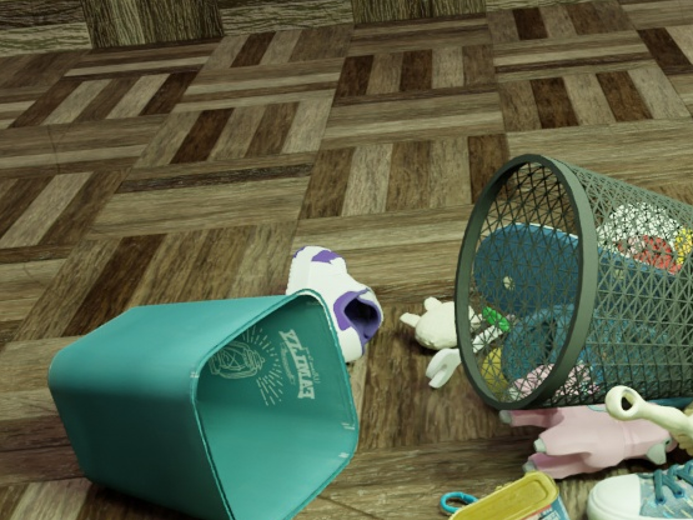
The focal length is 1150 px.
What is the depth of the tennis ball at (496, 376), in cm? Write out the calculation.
Opposite edges: (493, 346), (504, 401)
True size parallel to the image plane ≈ 5.9 cm
Size in the image = sqrt((504 - 493)^2 + (401 - 346)^2) = 56 px
Depth = focal length * true size / size in the image = 1150 * 5.9 / 56 = 121.2 cm
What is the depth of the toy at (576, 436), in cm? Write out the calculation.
Opposite edges: (499, 414), (676, 444)
True size parallel to the image plane ≈ 17.1 cm
Size in the image = sqrt((676 - 499)^2 + (444 - 414)^2) = 180 px
Depth = focal length * true size / size in the image = 1150 * 17.1 / 180 = 109.2 cm
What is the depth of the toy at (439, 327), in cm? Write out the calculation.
Opposite edges: (399, 319), (480, 320)
True size parallel to the image plane ≈ 9.5 cm
Size in the image = sqrt((480 - 399)^2 + (320 - 319)^2) = 81 px
Depth = focal length * true size / size in the image = 1150 * 9.5 / 81 = 134.9 cm
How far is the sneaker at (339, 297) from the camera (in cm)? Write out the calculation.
Opposite edges: (295, 252), (370, 340)
True size parallel to the image plane ≈ 14.0 cm
Size in the image = sqrt((370 - 295)^2 + (340 - 252)^2) = 116 px
Depth = focal length * true size / size in the image = 1150 * 14.0 / 116 = 138.8 cm
